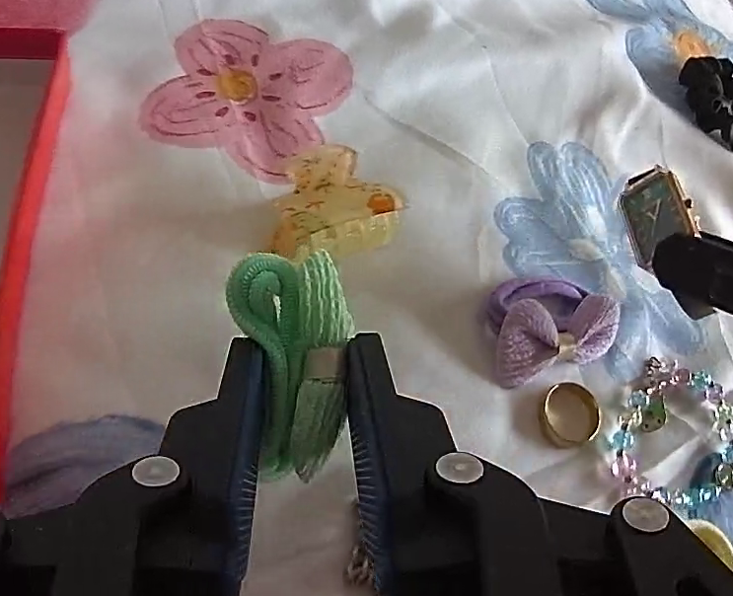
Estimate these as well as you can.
Q: What's the difference between how far the spot at pixel column 700, row 46 is and how far the spot at pixel column 172, row 173 is from the camera?
A) 7.2 cm
B) 14.9 cm
A: B
Q: What's the difference between how far the spot at pixel column 415, row 169 is and how far the spot at pixel column 394, row 516 is from the camera?
A) 14.6 cm
B) 31.4 cm
A: A
Q: What's the difference between how far the spot at pixel column 704, row 220 is and how far the spot at pixel column 100, row 457 is from the camera?
A) 51.7 cm
B) 24.7 cm
C) 5.7 cm
D) 11.8 cm
A: D
Q: I'd like the distance from the camera to the spot at pixel column 377, row 453.
A) 4.9 cm
B) 17.2 cm
C) 9.2 cm
A: C
Q: Measure the straight-line distance from the spot at pixel column 704, row 220 to the spot at pixel column 394, row 516.
A) 42.2 cm
B) 25.9 cm
A: B
